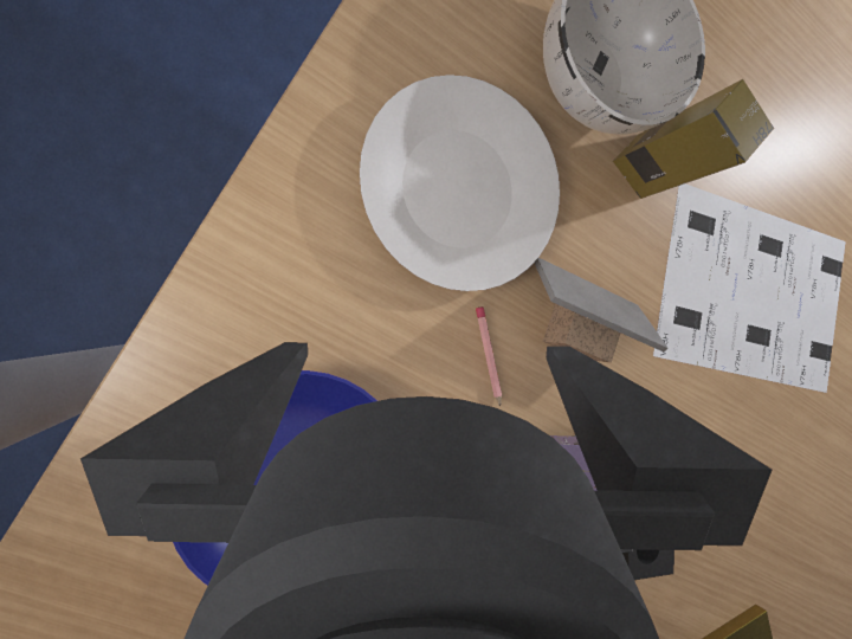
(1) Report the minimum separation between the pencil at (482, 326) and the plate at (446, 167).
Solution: Around 2.3 cm.
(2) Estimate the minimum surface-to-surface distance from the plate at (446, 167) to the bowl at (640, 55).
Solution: Around 3.0 cm.
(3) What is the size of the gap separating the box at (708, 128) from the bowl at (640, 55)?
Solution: Around 0.5 cm.
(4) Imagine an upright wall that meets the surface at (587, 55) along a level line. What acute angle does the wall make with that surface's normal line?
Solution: Around 0 deg.
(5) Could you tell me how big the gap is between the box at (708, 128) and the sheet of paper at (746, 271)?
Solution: Around 2.4 cm.
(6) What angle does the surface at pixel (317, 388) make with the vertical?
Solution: Around 37 deg.
